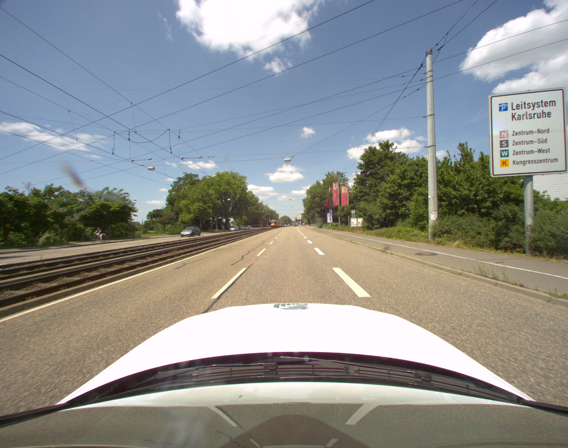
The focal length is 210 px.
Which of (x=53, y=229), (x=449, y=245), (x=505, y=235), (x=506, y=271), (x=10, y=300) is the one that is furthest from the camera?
(x=53, y=229)

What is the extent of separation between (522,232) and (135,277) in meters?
13.7

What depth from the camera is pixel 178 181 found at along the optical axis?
57409 mm

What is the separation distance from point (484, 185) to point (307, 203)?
40795mm

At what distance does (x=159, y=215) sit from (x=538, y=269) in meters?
46.0

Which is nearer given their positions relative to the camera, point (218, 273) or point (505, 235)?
point (218, 273)

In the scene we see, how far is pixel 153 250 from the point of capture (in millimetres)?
14038

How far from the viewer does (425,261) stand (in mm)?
7610

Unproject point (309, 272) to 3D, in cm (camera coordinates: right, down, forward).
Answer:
(67, 151, 654)

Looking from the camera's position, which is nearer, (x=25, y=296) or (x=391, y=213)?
(x=25, y=296)

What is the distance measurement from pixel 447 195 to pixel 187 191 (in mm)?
47929

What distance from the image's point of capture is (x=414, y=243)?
1259cm

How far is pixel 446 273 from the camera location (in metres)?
6.11

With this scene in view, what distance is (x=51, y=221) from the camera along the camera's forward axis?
22095mm

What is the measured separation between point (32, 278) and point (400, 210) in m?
26.9

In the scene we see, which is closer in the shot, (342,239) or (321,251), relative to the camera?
(321,251)

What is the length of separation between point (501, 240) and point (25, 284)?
16.3 m

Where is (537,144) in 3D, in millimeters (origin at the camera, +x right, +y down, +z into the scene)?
(8981, -2767, 7636)

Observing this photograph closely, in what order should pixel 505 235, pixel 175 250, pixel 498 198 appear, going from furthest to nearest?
pixel 498 198 → pixel 175 250 → pixel 505 235

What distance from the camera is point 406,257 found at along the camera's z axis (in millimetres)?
8873

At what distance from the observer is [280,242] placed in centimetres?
1785

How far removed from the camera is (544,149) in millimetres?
7595

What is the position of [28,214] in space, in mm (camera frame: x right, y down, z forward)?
(-24522, -773, 20061)
